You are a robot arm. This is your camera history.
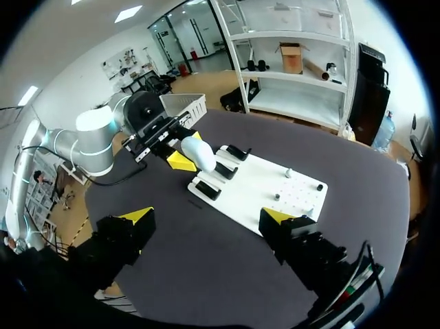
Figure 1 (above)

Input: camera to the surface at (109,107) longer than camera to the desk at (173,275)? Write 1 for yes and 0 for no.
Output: 1
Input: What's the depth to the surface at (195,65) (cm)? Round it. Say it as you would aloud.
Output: three hundred eighty centimetres
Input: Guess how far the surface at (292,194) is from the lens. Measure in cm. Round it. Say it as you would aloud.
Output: twenty-six centimetres
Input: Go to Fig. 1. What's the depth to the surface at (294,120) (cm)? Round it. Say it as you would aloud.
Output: one hundred thirty-nine centimetres
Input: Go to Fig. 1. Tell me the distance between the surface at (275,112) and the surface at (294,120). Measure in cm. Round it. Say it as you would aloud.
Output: twenty-three centimetres
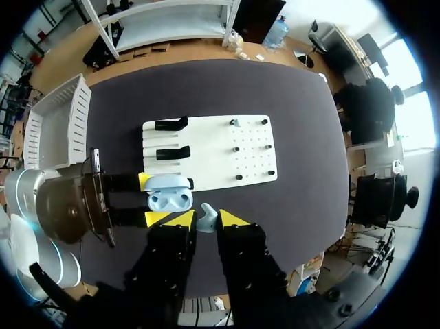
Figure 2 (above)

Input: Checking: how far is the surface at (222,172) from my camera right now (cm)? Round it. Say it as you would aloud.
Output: thirty-one centimetres
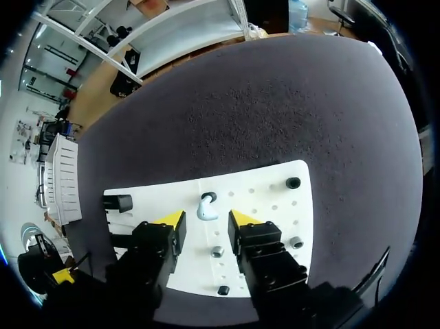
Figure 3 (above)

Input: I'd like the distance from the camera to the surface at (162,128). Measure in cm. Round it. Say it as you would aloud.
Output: eighteen centimetres
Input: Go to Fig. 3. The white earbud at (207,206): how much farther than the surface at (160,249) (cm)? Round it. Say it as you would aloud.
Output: five centimetres
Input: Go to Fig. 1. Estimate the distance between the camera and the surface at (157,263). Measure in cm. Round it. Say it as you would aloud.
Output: twenty-five centimetres
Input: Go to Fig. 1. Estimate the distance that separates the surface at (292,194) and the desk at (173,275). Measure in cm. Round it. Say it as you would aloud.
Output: thirty centimetres
